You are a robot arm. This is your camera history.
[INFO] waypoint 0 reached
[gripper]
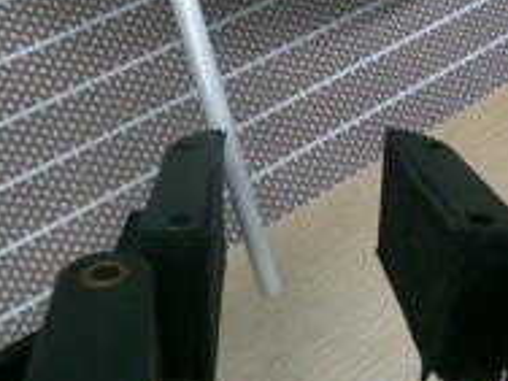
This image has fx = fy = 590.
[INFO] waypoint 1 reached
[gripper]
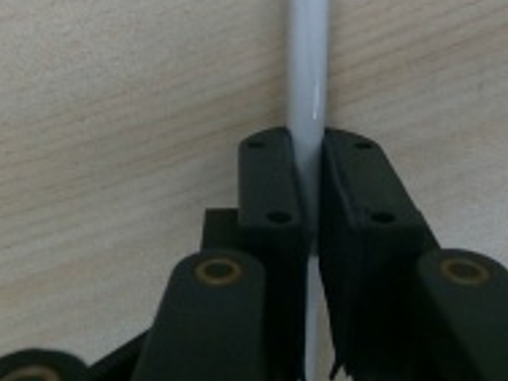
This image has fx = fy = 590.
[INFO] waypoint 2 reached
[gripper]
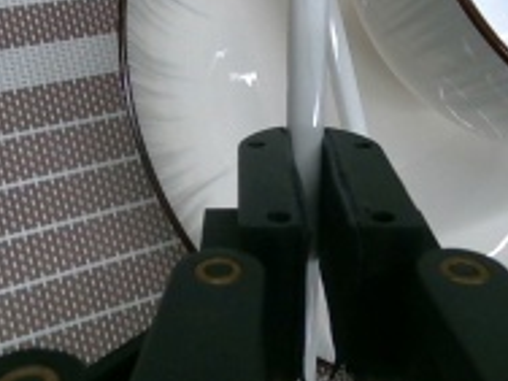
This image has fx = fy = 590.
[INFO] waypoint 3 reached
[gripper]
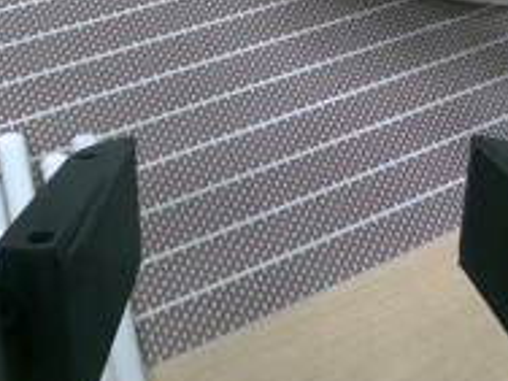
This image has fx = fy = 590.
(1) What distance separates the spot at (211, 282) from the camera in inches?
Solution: 6 inches.
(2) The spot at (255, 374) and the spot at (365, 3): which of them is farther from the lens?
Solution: The spot at (365, 3).
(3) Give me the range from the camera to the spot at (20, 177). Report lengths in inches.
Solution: 6 inches.
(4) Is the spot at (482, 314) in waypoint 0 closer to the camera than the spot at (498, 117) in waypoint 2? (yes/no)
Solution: Yes.
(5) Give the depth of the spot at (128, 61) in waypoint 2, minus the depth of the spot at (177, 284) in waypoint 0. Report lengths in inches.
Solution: 2 inches.
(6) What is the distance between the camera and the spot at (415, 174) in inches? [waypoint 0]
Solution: 3 inches.
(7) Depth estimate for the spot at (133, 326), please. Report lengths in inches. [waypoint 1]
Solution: 5 inches.
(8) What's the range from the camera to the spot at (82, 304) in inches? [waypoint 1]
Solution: 5 inches.
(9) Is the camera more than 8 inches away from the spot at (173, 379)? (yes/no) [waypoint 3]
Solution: No.
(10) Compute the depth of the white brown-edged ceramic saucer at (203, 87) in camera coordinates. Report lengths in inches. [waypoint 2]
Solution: 6 inches.
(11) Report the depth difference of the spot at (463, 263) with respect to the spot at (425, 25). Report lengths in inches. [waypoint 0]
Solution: -3 inches.
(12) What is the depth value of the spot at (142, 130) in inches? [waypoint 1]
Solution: 4 inches.
